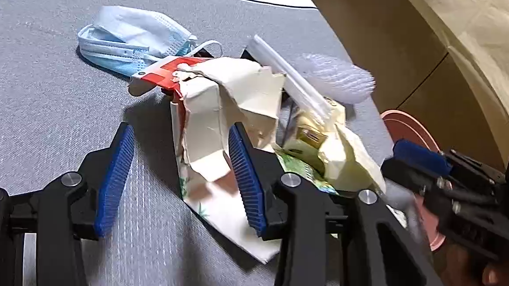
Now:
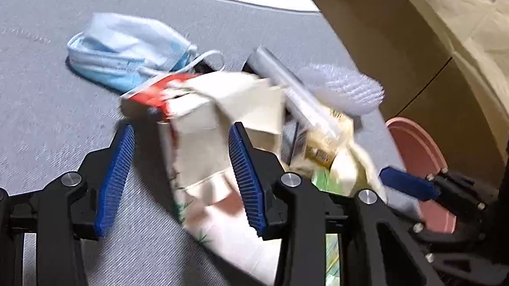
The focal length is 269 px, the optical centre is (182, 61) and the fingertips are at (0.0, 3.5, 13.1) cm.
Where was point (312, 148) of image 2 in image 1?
[304, 129]
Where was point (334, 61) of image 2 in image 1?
[327, 52]
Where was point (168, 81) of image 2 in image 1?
[178, 64]
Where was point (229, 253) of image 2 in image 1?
[229, 230]
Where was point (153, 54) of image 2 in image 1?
[157, 43]
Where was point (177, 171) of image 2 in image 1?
[183, 147]
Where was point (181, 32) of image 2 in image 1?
[182, 24]
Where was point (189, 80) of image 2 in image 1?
[197, 63]
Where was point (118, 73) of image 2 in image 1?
[125, 60]
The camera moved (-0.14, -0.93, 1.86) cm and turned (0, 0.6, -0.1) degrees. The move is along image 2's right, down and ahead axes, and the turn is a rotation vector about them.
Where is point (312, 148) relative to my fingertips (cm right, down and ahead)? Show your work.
Match in image 1: (304, 129)
Lens distortion: too large to triangulate
Estimated depth ~ 17.1 cm
Right of the camera ~ 9.4 cm
Down from the camera ~ 6.4 cm
From the fingertips = (right, down, depth) - fingertips = (9.4, 6.4, 17.1) - (0.0, 3.5, 13.1) = (9.4, 2.9, 4.0) cm
If I closed now, would that point be between the fingertips? no
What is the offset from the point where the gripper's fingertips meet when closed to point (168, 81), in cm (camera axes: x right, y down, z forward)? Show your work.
Match in image 1: (178, 64)
Lens distortion: small
With the camera's turn undone = (178, 64) rotated by (0, -0.6, 0.1) degrees = (175, 64)
Shift in y = 64 - 81 = -17 px
Pixels from centre = 64 - 61 = 3 px
Depth = (focal length * move down - pixels from centre * move ahead) / shift = (269 * (-0.93) - 3 * 1.86) / (-17) = (-250.17 - 5.58) / (-17) = -255.75 / (-17) = 15.0 cm
Right of the camera = (x - centre x) * depth / focal length = (168 - 182) * 15.0 / 269 = -0.8 cm
Down from the camera = (y - centre y) * depth / focal length = (81 - 61) * 15.0 / 269 = 1.1 cm
From the fingertips = (right, down, depth) - fingertips = (-0.8, 1.1, 15.0) - (0.0, 3.5, 13.1) = (-0.8, -2.4, 1.9) cm
If I closed now, would that point be between the fingertips? no
